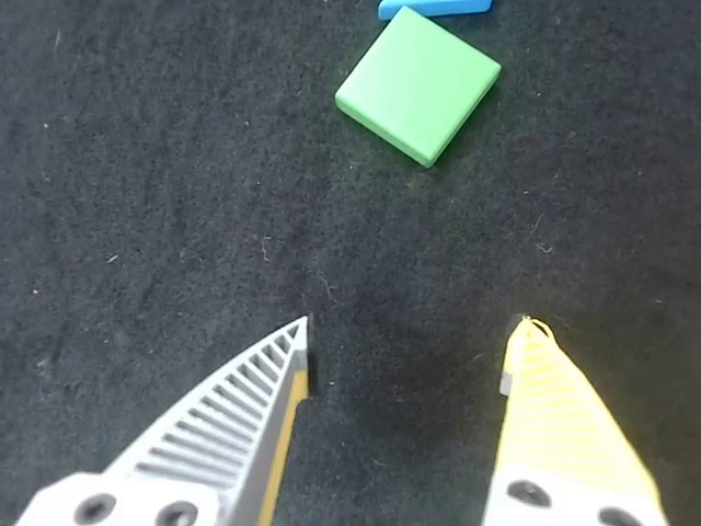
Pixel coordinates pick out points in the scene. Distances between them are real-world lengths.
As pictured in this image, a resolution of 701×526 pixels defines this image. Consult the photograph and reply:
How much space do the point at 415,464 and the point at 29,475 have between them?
0.387 ft

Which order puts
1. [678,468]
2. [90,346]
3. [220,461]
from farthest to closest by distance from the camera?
[90,346], [678,468], [220,461]

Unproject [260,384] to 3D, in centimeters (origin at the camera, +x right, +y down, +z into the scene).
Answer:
(-1.6, 2.6, 10.3)

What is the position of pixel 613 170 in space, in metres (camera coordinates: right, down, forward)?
(0.079, -0.025, 0.144)

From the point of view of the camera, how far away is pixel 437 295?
14.5 centimetres

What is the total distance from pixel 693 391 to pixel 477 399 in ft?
0.19

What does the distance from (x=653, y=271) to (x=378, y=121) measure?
0.289 feet

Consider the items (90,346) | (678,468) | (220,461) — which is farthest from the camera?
(90,346)

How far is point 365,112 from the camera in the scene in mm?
148

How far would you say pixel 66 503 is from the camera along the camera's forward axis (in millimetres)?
70

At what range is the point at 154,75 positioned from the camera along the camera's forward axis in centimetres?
16.6

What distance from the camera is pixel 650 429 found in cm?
13.4

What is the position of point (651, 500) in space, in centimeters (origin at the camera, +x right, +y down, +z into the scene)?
(4.6, 3.5, 7.2)

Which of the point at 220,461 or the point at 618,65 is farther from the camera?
the point at 618,65

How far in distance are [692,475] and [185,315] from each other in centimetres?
14.8

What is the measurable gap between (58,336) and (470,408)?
12.7 centimetres

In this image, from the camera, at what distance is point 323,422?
0.474 ft

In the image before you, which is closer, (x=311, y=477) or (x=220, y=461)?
(x=220, y=461)

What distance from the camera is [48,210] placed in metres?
0.16

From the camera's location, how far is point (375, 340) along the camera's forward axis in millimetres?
146

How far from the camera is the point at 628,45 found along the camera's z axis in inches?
5.87

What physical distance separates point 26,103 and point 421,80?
0.13m
